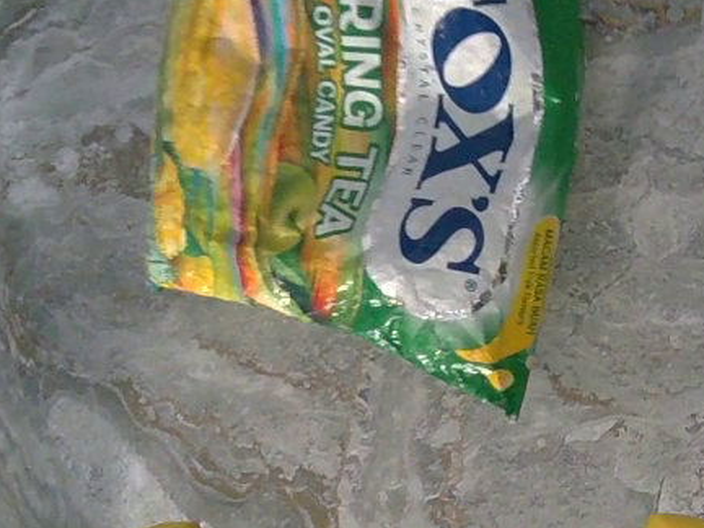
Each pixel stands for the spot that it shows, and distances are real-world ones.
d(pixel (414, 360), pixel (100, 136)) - 18 centimetres
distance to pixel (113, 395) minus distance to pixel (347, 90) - 12 centimetres
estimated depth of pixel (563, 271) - 16 centimetres
